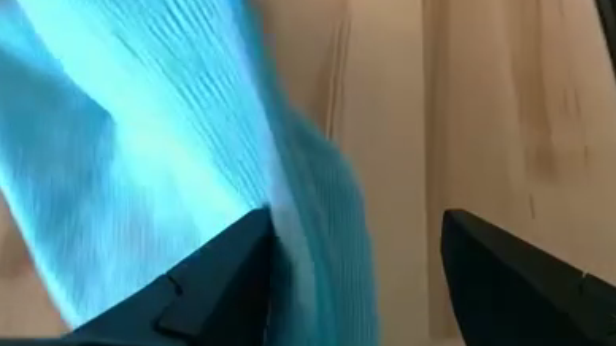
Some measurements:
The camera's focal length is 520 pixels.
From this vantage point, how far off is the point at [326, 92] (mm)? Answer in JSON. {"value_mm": 239}
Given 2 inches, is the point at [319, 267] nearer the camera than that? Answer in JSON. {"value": false}
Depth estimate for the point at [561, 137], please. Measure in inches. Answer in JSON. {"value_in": 9.0}
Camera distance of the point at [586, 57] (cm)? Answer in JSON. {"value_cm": 25.2}
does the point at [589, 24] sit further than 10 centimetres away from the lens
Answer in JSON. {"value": true}
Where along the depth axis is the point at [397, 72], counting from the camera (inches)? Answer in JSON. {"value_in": 9.7}
